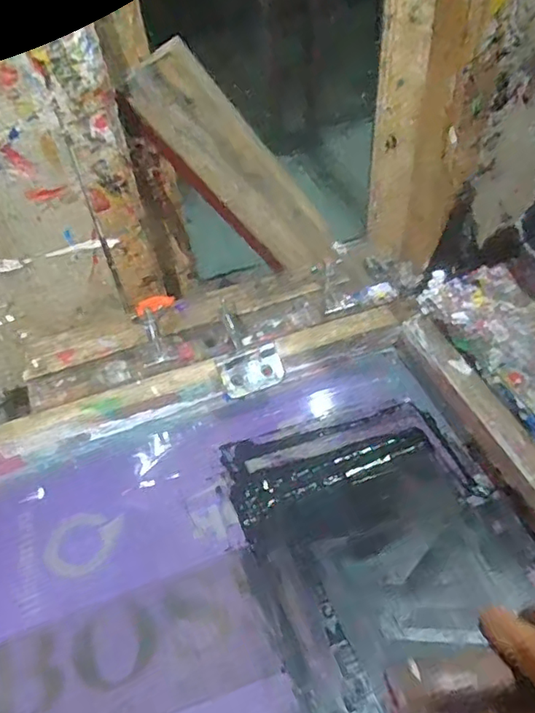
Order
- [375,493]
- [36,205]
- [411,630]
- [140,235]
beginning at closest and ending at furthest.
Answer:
[411,630]
[375,493]
[36,205]
[140,235]

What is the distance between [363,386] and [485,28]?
41.6 cm

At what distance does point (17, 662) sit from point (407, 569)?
312 millimetres

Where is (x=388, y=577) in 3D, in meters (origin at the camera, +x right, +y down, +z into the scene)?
(0.099, 0.180, 0.453)

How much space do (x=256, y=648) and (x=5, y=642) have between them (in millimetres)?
197

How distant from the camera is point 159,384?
556mm

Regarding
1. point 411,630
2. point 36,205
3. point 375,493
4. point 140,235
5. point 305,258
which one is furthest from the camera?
point 305,258

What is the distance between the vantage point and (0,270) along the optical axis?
606 millimetres

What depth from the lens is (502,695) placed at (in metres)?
0.302

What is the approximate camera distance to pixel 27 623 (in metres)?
0.444

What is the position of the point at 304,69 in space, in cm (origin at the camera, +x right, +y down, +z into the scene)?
(11.9, -92.6, 179.4)

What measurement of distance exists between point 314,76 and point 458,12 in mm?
1293

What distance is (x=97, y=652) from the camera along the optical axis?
16.82 inches

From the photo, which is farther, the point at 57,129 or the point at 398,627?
the point at 57,129

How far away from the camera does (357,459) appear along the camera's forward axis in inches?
20.81

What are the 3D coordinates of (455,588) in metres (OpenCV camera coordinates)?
(0.149, 0.184, 0.440)

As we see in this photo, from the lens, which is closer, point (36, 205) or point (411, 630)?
point (411, 630)

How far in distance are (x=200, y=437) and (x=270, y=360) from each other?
0.337 ft

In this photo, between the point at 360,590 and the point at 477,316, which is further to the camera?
the point at 477,316

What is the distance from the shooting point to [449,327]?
0.640 meters

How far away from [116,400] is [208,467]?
111 mm

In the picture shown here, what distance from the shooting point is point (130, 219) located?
24.45 inches

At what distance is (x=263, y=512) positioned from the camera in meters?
0.494
